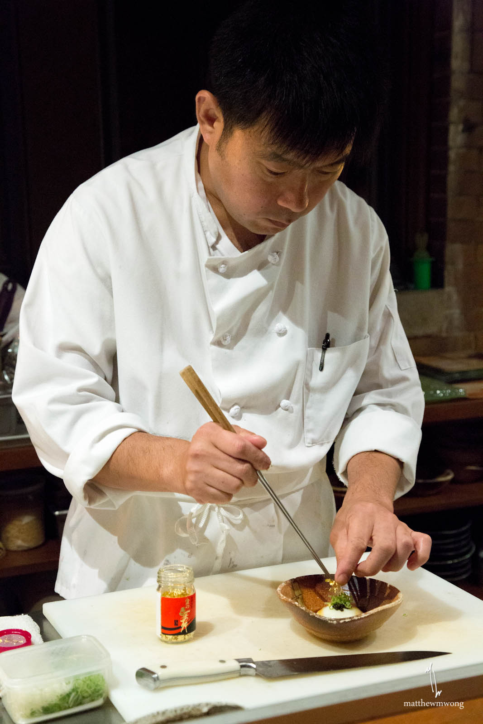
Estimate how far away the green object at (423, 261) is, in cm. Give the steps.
Endpoints: (422, 232), (422, 290)
True size ≈ 14.6 cm
Size in pixels = 290 - 232 = 58 px
Focal length ≈ 1570 px
Distance from the camera = focal length * true size / size in pixels = 1570 * 14.6 / 58 = 395.2 cm
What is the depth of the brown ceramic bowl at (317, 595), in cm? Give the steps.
Endpoints: (277, 593), (401, 602)
True size ≈ 14.6 cm
Size in pixels = sqrt((401 - 277)^2 + (602 - 593)^2) = 124 px
Distance from the camera = focal length * true size / size in pixels = 1570 * 14.6 / 124 = 184.9 cm
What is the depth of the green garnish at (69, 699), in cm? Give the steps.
Endpoints: (30, 711), (108, 692)
True size ≈ 8.5 cm
Size in pixels = sqrt((108 - 30)^2 + (711 - 692)^2) = 80 px
Distance from the camera = focal length * true size / size in pixels = 1570 * 8.5 / 80 = 166.8 cm
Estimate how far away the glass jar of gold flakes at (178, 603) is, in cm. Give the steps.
Endpoints: (176, 564), (176, 641)
True size ≈ 8.9 cm
Size in pixels = 641 - 564 = 77 px
Distance from the camera = focal length * true size / size in pixels = 1570 * 8.9 / 77 = 181.5 cm
